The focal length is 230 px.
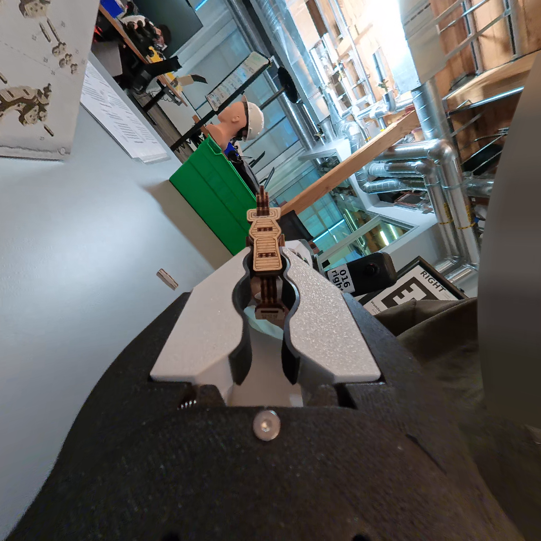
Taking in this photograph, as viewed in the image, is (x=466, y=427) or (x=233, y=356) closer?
(x=233, y=356)

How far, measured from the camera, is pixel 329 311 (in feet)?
0.281

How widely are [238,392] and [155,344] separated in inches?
5.75

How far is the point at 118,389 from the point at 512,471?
321 millimetres

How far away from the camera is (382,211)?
4.084 m

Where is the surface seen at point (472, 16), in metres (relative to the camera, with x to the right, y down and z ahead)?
(1.898, -2.392, 2.137)

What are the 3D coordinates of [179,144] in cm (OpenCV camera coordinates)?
(-48.4, -66.7, 120.1)

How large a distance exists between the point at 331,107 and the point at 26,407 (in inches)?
200.48

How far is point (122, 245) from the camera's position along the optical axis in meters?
0.182

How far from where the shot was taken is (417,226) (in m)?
3.149

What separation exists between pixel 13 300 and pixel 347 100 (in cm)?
518.5

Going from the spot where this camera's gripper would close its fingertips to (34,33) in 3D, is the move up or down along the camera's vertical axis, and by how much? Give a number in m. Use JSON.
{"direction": "up", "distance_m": 0.115}

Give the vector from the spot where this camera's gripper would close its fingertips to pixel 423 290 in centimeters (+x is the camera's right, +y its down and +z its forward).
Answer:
(54.8, 8.8, 66.2)

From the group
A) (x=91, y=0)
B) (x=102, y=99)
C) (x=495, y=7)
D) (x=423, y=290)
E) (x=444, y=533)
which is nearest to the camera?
(x=444, y=533)

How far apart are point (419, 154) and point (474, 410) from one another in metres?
2.876

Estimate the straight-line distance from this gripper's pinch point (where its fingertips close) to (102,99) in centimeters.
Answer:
40.6

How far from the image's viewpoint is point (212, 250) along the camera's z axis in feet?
1.211

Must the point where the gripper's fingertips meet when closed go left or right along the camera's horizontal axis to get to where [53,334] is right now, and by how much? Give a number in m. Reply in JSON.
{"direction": "left", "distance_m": 0.097}

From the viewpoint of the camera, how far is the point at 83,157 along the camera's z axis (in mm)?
210

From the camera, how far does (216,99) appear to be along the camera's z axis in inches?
44.30

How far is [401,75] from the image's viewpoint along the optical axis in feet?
7.099

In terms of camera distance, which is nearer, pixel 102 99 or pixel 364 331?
pixel 364 331

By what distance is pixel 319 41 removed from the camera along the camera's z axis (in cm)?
360.2

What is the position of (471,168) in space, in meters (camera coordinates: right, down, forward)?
(2.191, -1.116, 2.473)

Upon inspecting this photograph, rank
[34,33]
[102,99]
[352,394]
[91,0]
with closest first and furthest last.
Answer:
1. [352,394]
2. [34,33]
3. [91,0]
4. [102,99]

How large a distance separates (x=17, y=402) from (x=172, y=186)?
0.375 m

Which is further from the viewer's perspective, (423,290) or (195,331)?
(423,290)
